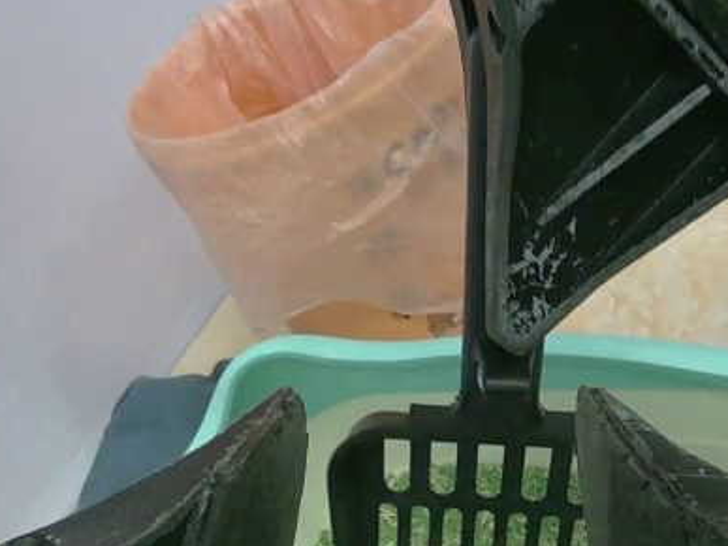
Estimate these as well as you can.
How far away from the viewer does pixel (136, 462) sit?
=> The depth is 0.58 m.
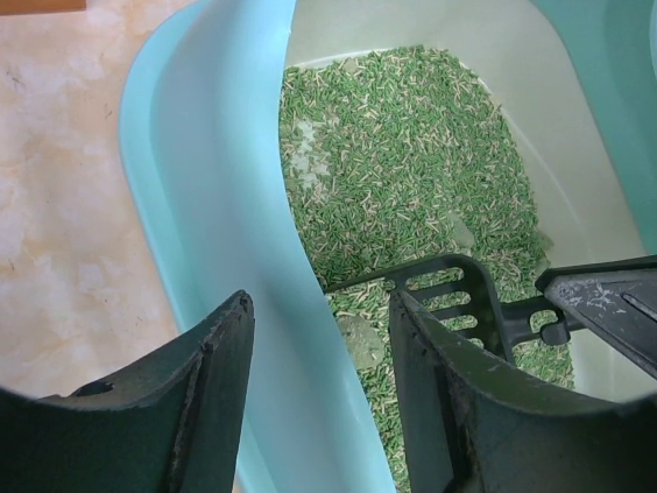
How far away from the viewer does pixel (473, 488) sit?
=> The depth is 0.07 m.
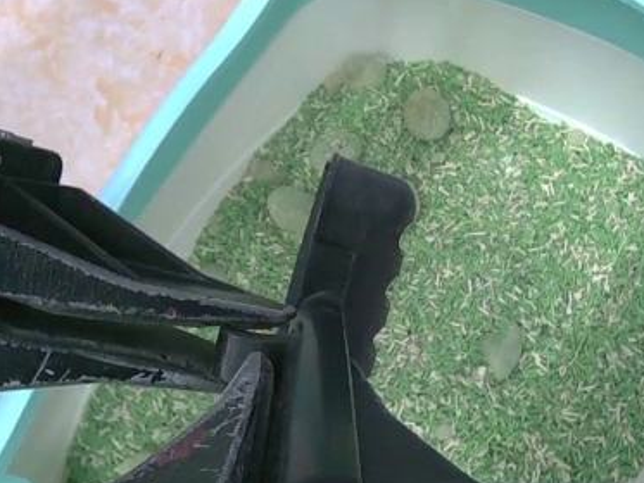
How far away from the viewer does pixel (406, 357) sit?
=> The depth is 0.41 m.
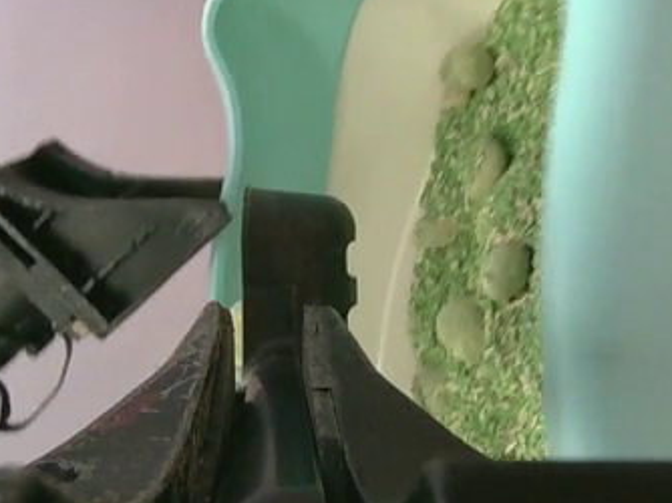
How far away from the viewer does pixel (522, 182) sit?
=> The depth is 0.41 m.
